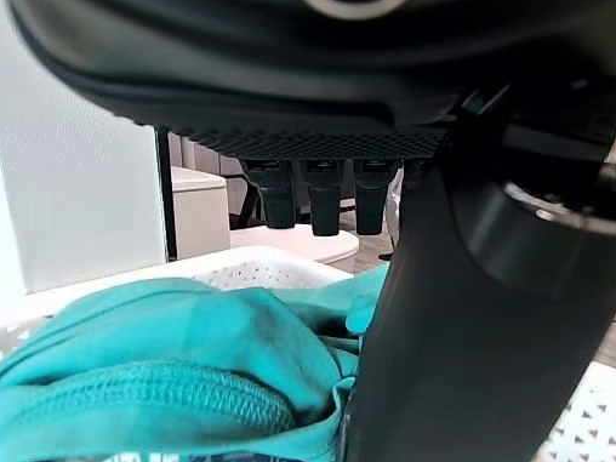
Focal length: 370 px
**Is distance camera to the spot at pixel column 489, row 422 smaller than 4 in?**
yes

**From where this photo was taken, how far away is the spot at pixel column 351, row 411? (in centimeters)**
Close to 9.7 cm.

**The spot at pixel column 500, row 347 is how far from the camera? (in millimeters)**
62 mm.

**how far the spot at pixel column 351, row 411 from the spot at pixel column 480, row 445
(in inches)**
Straight line: 1.3 in.

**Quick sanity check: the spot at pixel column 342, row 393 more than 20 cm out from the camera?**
no

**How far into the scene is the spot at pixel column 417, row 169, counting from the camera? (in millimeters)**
84 mm, roughly.

